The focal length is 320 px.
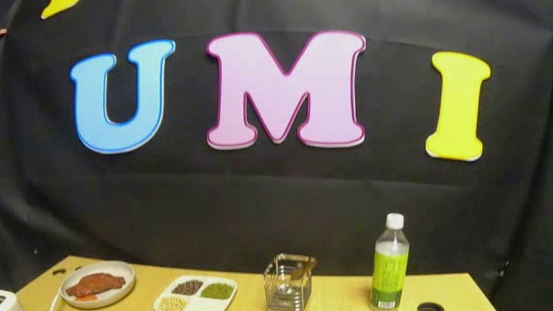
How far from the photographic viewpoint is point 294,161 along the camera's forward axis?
0.75 m

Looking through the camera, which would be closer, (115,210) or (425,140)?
(425,140)

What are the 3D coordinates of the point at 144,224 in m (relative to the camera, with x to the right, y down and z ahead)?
(-0.369, 0.198, 0.807)

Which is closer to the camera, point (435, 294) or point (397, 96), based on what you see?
point (435, 294)

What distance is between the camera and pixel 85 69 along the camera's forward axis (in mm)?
784

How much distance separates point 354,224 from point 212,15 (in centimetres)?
71.2

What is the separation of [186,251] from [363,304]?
490mm

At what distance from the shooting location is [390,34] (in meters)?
0.70

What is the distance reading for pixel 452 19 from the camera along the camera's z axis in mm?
691

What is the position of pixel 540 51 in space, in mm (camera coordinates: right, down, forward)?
(754, -434, 674)

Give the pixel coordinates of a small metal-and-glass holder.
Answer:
(290, 285)

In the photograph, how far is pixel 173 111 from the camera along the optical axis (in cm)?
76.3

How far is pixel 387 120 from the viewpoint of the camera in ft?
2.37

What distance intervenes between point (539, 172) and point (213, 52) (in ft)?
3.19

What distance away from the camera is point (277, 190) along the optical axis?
757 millimetres

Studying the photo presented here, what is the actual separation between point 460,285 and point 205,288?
586mm

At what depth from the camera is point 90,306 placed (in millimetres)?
551

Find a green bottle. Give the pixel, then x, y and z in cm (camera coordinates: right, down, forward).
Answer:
[390,264], at (19.7, 21.4, 49.6)
